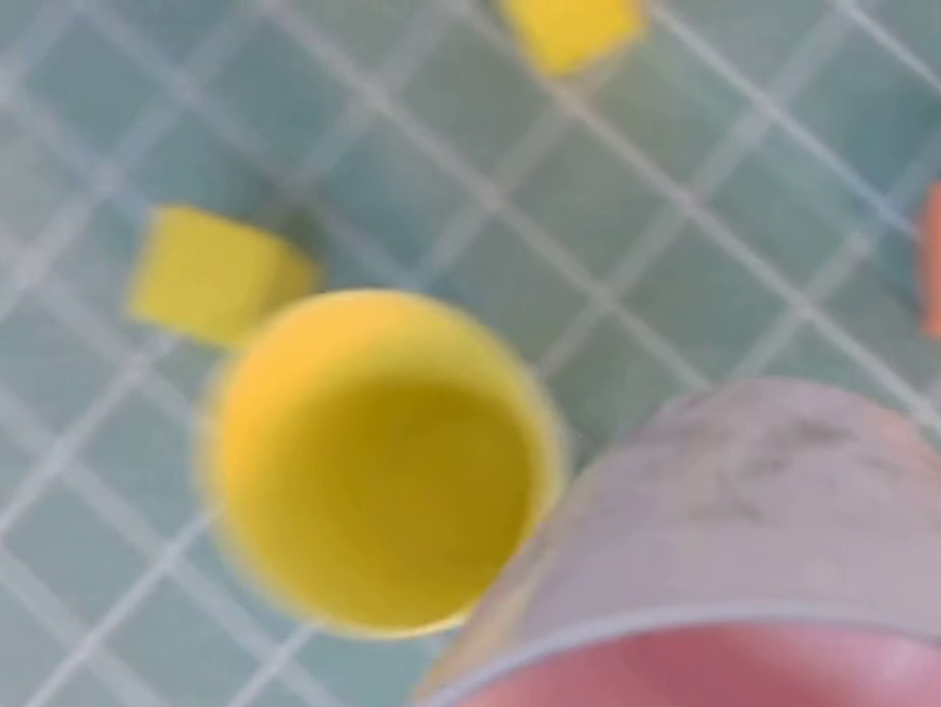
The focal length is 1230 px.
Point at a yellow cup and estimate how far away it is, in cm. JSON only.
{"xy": [381, 457], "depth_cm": 35.0}
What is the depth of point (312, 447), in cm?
32.0
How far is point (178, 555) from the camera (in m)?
0.400
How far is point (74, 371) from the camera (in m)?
0.406
